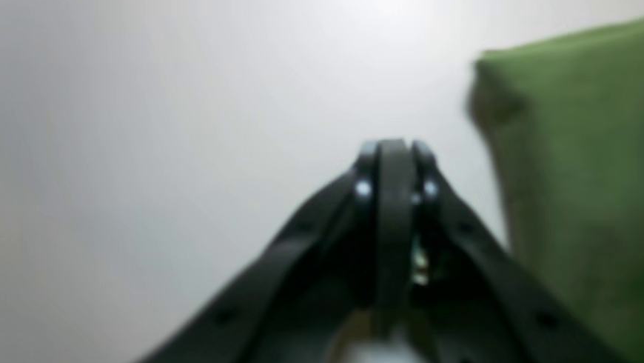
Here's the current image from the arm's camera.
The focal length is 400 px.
[INFO] Euclidean point x=63, y=212–point x=200, y=37 (m): 0.069
[INFO] distance point x=72, y=295 to point x=585, y=58 (m): 0.175
[INFO] point x=63, y=212 distance to camera (m): 0.138
[INFO] measured depth of point x=72, y=295 (m): 0.135
